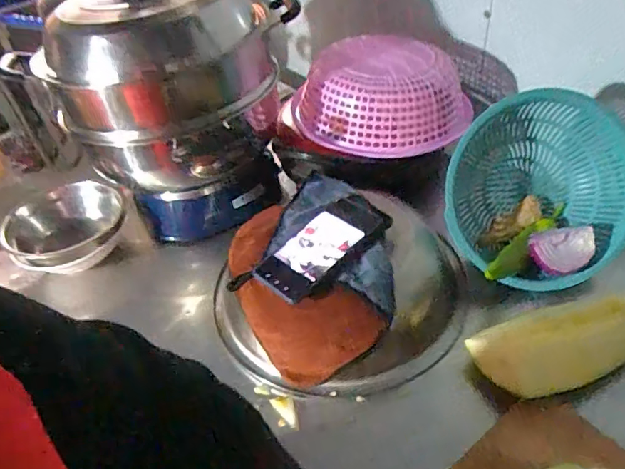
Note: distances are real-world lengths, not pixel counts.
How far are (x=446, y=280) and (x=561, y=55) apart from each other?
1.808 ft

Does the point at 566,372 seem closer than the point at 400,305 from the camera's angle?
Yes

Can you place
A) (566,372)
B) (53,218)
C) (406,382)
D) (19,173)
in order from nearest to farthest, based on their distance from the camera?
(566,372)
(406,382)
(53,218)
(19,173)

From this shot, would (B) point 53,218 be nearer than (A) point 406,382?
No

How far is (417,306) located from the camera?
0.66m

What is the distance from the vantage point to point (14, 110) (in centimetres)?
247.5

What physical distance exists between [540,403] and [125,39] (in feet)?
2.25

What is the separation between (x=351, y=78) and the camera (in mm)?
784

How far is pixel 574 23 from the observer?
0.90m

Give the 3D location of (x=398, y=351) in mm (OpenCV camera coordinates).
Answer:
(112, 153, 639)

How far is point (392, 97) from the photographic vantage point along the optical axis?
0.77 m

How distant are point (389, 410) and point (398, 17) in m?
0.96

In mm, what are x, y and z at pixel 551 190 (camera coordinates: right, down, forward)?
(374, -68, 772)

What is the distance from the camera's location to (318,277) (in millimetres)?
606

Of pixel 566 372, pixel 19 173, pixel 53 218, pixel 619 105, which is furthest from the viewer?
pixel 19 173

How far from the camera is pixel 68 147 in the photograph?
259.0 cm

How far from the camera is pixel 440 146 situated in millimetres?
799

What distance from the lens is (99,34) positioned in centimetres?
67.3

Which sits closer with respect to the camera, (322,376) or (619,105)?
(322,376)

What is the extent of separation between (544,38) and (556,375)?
667 millimetres

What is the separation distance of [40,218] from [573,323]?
33.98 inches

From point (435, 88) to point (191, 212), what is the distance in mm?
492

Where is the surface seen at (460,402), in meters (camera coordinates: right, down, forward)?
(0.177, 0.201, 0.585)
